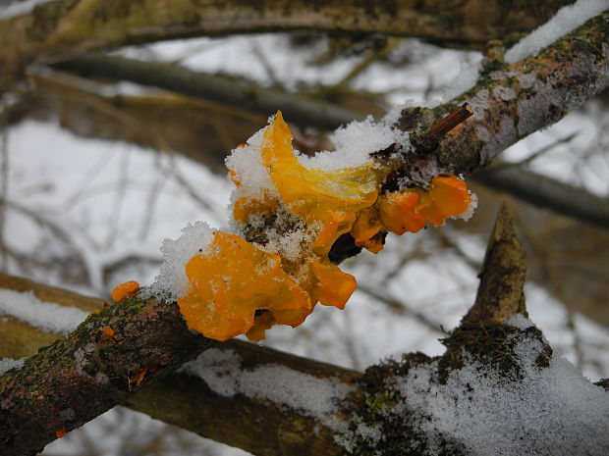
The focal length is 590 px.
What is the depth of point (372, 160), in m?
0.15
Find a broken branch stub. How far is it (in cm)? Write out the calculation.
Location: (501, 275)
Edges: (493, 322), (507, 205)
Size in the image = √((507 − 493)² + (322 − 205)²) = 118 px
Real size ≈ 3.5 cm
Depth = focal length × real size / size in the image = 590 × 3.5 / 118 = 17.5 cm
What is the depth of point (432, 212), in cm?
14.6
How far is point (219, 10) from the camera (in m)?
0.24
